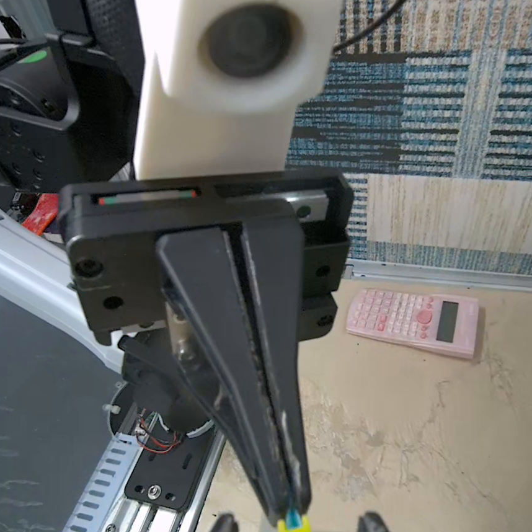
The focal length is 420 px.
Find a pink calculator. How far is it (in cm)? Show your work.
Pixel: (423, 320)
Endpoints: (349, 308), (477, 329)
Apparent size = sqrt((477 - 349)**2 + (329 - 308)**2) = 130 px
True size ~ 15.7 cm
Distance from the camera = focal length * true size / apparent size = 420 * 15.7 / 130 = 50.7 cm
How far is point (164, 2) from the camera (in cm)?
8.3
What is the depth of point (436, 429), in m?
0.440
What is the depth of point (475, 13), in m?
0.423
